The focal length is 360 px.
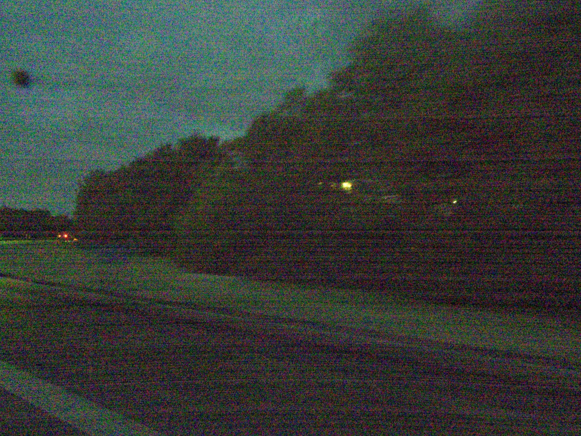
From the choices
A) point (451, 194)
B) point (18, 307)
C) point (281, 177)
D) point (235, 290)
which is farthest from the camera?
point (281, 177)

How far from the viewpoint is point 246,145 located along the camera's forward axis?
23.3 metres

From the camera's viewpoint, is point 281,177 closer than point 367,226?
No

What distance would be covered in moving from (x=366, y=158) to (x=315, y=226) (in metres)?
4.10

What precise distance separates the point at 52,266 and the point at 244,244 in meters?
9.45

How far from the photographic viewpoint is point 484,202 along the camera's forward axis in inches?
424

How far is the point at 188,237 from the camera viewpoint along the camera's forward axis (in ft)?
82.5

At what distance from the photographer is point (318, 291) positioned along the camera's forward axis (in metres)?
13.7

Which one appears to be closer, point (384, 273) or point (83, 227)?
point (384, 273)

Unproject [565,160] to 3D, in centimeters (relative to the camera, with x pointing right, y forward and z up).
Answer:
(741, 968, 147)

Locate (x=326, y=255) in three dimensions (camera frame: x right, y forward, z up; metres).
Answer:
(1.69, 16.87, -1.71)

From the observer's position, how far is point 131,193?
130 feet

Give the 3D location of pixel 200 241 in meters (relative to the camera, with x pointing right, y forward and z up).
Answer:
(-6.06, 24.35, -1.53)

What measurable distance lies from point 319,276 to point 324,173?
476 cm

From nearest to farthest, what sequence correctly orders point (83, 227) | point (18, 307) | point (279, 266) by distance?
point (18, 307)
point (279, 266)
point (83, 227)

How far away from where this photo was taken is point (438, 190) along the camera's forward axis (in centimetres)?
1302

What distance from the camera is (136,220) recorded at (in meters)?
38.2

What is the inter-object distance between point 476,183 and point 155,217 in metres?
30.3

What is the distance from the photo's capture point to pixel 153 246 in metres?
36.7

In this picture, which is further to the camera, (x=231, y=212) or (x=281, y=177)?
(x=231, y=212)

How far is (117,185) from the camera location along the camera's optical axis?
48671mm

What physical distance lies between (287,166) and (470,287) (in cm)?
1167

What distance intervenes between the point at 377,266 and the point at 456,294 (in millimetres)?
2834
